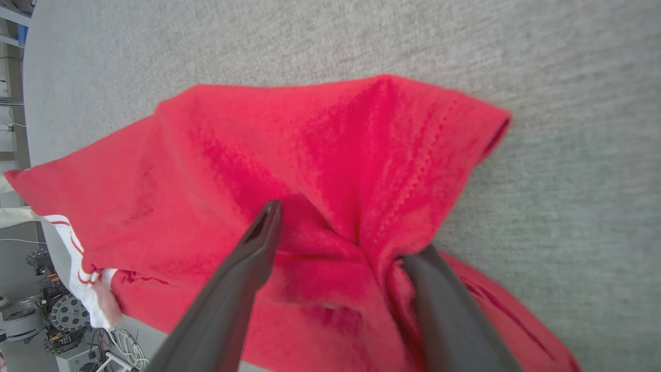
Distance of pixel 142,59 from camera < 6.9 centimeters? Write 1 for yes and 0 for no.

0

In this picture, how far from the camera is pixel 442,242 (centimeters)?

Roughly 9.2 centimeters from the viewpoint.

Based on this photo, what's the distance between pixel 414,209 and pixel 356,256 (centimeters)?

Estimated: 3.0 centimeters.

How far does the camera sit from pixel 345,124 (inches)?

Approximately 3.5 inches.

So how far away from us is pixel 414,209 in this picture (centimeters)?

It's 8.2 centimeters away.

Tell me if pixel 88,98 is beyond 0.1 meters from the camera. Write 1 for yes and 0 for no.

1

